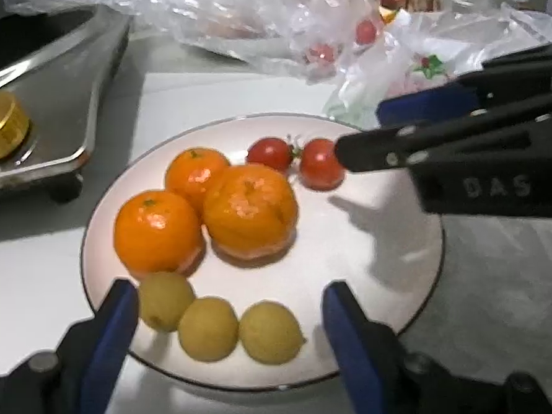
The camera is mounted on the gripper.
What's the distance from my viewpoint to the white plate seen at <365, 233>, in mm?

Approximately 189 mm

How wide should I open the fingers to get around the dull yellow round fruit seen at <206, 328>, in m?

Approximately 0.023 m

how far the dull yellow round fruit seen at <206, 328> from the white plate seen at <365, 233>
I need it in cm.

Approximately 9.9 cm

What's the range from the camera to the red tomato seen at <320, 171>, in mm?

Approximately 207 mm

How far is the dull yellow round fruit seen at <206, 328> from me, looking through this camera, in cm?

Approximately 13.9 cm

